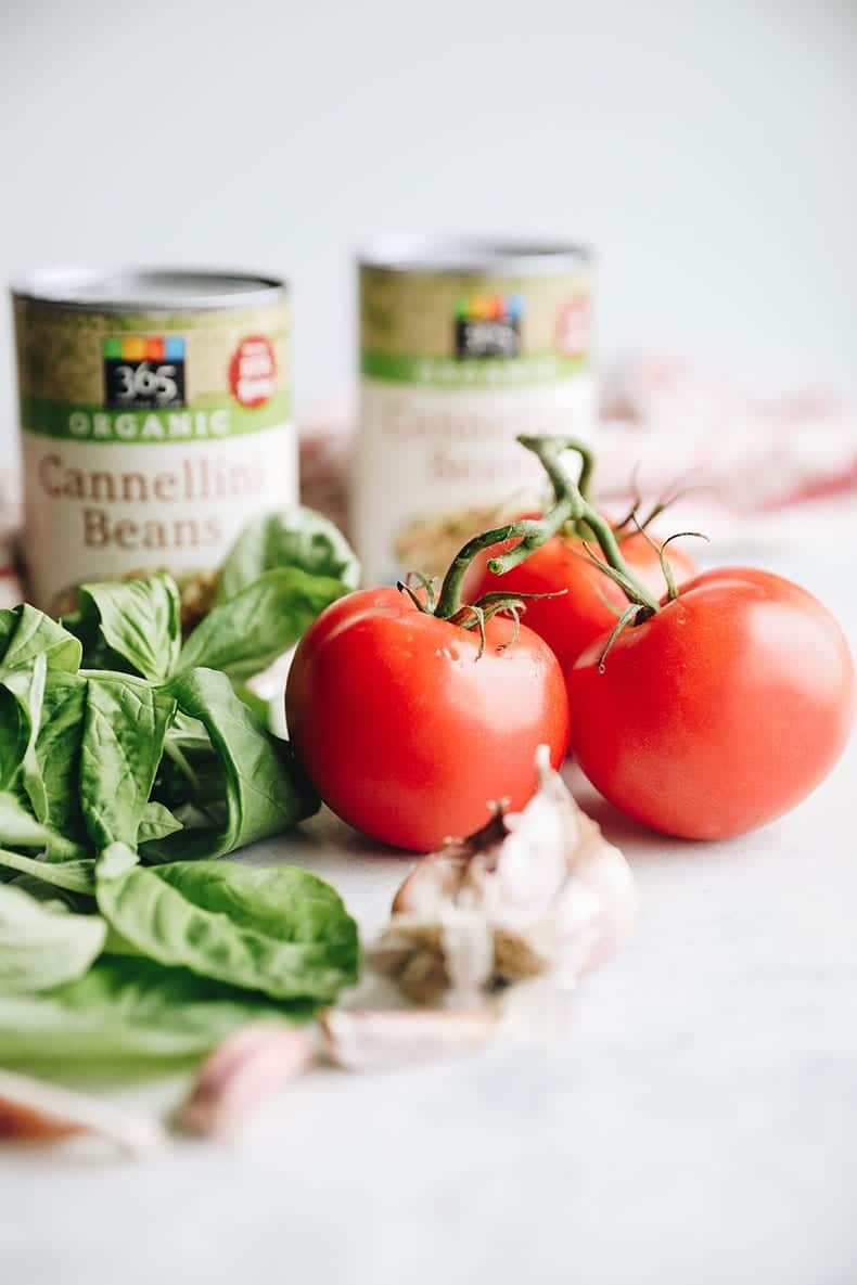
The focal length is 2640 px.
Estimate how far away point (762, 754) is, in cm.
58.8
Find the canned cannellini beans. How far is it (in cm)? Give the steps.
Position in the image: (461, 388)
Edges: (392, 578), (513, 244)
Size in the image = √((513 - 392)² + (578 - 244)²) = 355 px
Actual size ≈ 11.1 cm
Depth = focal length · actual size / size in the image = 2640 · 11.1 / 355 = 82.5 cm
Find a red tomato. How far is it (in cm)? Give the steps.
Position in the image: (422, 717)
Edges: (288, 692), (565, 743)
Size in the image = √((565 - 288)² + (743 - 692)²) = 282 px
Actual size ≈ 6.3 cm
Depth = focal length · actual size / size in the image = 2640 · 6.3 / 282 = 59.0 cm
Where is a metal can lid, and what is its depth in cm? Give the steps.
Position in the image: (148, 288)
Edges: (12, 288), (284, 291)
Size in the image = √((284 - 12)² + (291 - 288)²) = 272 px
Actual size ≈ 7.7 cm
Depth = focal length · actual size / size in the image = 2640 · 7.7 / 272 = 74.7 cm
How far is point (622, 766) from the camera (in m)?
0.597
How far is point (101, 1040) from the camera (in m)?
0.512
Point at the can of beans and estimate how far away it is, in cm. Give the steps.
Position in the image: (148, 421)
Edges: (61, 611), (200, 271)
Size in the image = √((200 - 61)² + (611 - 271)²) = 367 px
Actual size ≈ 9.9 cm
Depth = focal length · actual size / size in the image = 2640 · 9.9 / 367 = 71.2 cm
